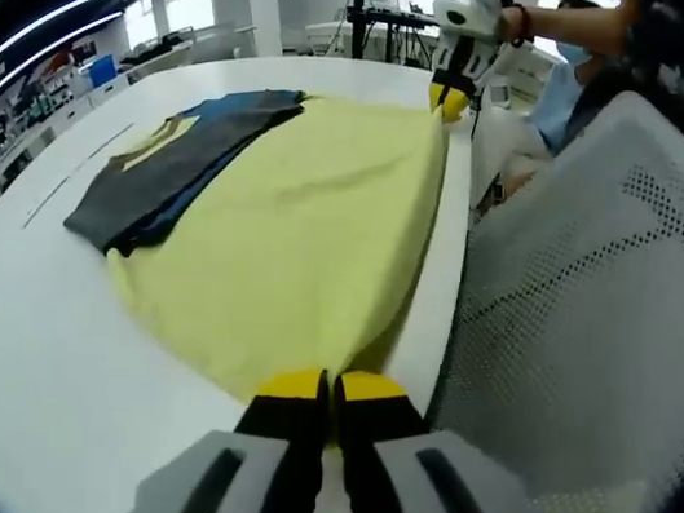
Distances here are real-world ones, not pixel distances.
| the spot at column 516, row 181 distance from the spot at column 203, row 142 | 85.0 cm |
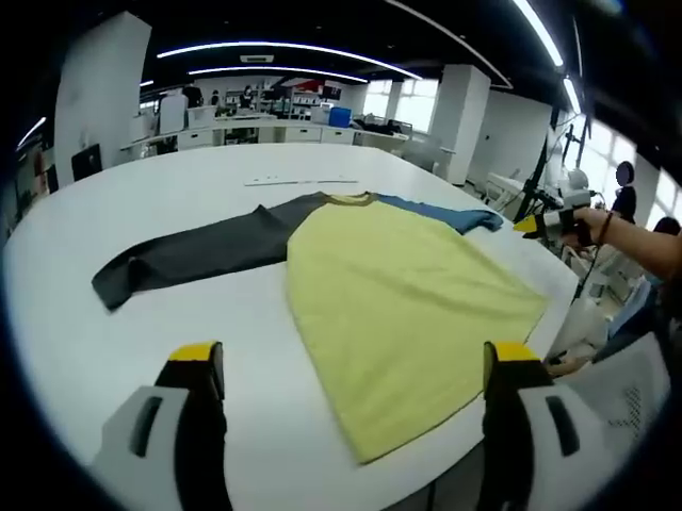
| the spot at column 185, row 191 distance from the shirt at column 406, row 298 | 51.1 cm |
